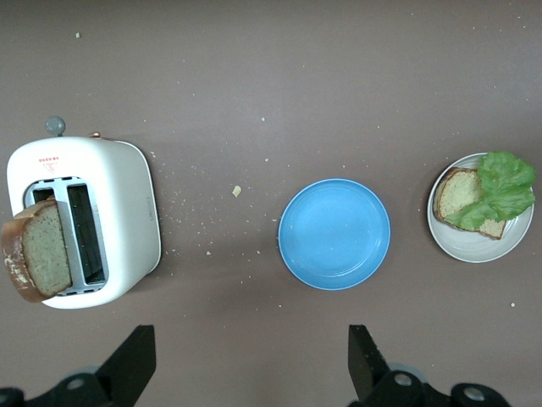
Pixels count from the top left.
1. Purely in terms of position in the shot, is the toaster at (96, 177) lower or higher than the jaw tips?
Higher.
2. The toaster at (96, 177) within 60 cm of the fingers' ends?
Yep.
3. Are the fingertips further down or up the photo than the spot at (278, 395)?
Up.
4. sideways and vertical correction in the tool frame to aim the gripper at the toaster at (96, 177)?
Left by 21.2 cm / up by 7.7 cm.
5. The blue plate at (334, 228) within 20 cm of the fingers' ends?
Nope.
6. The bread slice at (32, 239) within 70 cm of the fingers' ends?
Yep.
